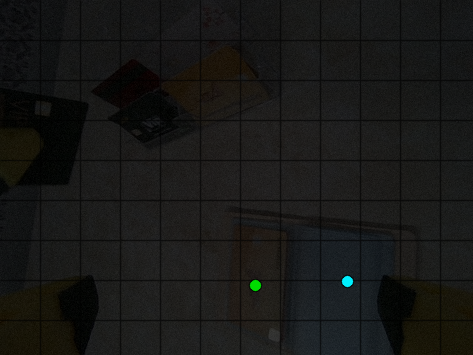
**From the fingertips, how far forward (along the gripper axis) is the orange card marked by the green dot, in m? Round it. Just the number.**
0.11

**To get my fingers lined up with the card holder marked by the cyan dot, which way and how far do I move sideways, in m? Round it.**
0.08 right

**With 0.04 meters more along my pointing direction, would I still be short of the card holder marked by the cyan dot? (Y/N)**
Y

